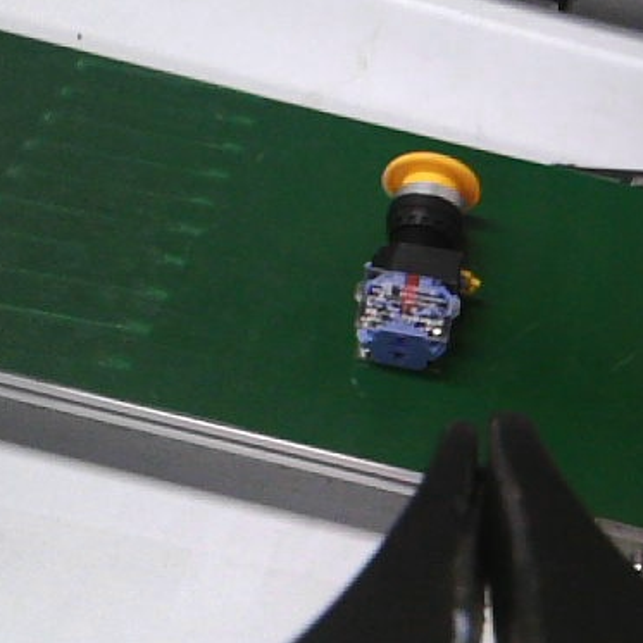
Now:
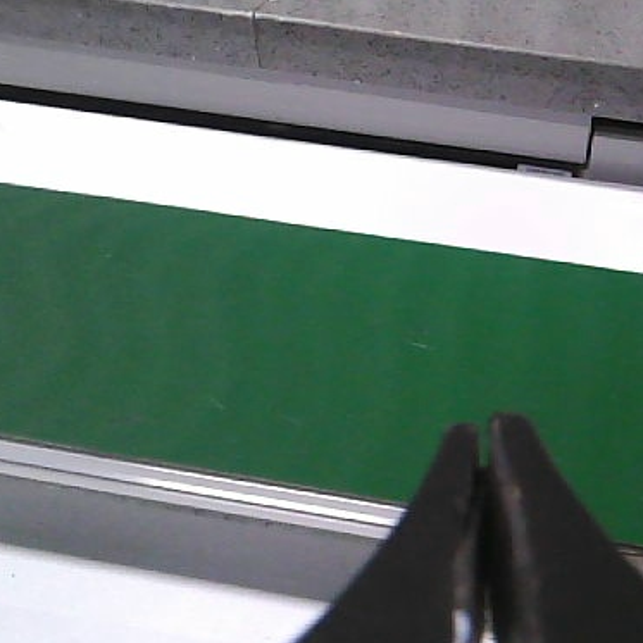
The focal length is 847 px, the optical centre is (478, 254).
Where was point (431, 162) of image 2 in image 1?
out of view
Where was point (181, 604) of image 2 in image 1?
[109, 495]
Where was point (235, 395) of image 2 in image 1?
[158, 308]
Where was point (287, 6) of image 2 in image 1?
out of view
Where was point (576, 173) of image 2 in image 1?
[564, 5]
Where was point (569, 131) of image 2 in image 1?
out of view
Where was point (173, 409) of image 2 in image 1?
[88, 322]
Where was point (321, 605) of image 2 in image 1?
[251, 504]
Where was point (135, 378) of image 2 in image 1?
[46, 279]
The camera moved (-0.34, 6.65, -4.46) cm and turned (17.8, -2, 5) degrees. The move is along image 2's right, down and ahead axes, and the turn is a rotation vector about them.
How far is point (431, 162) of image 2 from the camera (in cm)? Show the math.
Match in image 1: out of view, so can't triangulate
Estimated depth ~ 59.8 cm
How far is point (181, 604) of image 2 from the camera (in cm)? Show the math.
Match in image 1: (109, 495)
Lens distortion: small
Corrected for the turn = (109, 495) rotated by (-17.8, 2, -5) degrees = (126, 849)
Disparity in y = 849 - 604 = 245 px
Pixels from centre = 849 - 254 = 595 px
Depth = (focal length * move down - pixels from centre * move ahead) / disparity = (847 * 6.65 - 595 * (-4.46)) / 245 = (5632.55 - (-2653.7)) / 245 = 8286.25 / 245 = 33.8 cm
